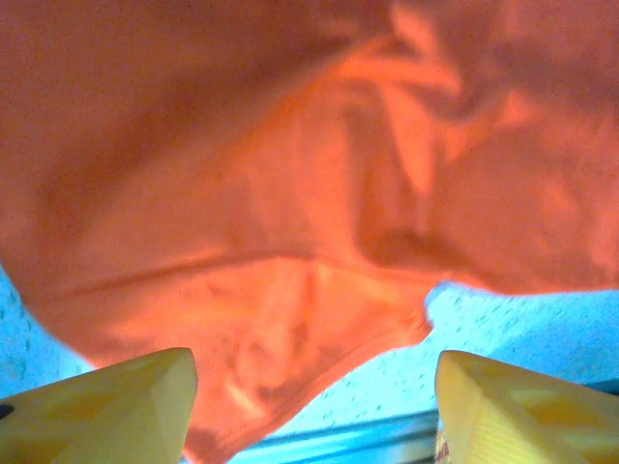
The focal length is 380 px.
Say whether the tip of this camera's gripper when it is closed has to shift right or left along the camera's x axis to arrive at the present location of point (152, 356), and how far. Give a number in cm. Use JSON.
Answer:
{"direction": "left", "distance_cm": 3.7}

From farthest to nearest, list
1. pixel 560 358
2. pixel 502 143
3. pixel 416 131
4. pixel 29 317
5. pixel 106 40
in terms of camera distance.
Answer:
pixel 560 358
pixel 502 143
pixel 416 131
pixel 29 317
pixel 106 40

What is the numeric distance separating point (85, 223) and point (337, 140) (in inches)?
4.29

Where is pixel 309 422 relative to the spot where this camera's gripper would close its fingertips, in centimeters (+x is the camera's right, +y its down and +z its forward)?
(-0.1, 8.3, 13.6)

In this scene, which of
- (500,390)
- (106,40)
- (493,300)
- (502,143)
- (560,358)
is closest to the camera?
(500,390)

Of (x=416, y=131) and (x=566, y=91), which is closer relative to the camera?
(x=416, y=131)

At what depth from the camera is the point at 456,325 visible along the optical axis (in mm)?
249

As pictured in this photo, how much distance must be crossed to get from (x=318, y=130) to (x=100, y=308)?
0.393 ft

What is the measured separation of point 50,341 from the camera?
0.503ft

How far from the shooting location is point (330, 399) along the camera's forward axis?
228 millimetres

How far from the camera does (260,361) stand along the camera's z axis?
198 mm

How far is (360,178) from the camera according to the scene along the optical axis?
182 mm

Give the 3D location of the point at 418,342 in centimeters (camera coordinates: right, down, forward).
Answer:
(6.7, 6.8, 23.0)

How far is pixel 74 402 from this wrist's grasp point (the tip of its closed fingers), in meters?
0.051

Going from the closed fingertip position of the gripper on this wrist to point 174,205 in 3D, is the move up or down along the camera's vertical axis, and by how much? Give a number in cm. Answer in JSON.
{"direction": "up", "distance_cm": 4.5}

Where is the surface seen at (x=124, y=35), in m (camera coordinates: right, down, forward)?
(-0.063, -0.067, 0.127)

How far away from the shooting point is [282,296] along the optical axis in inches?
7.44

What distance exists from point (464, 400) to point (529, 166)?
0.192 metres

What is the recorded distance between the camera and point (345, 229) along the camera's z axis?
189 mm

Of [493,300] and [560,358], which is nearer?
[493,300]

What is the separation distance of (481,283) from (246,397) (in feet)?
0.527

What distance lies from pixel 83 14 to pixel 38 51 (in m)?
0.019

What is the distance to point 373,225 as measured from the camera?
0.637ft

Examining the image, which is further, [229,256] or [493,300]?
[493,300]

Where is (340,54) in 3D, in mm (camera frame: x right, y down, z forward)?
(13, -74, 157)

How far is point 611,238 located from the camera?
0.283m

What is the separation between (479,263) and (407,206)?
0.074m
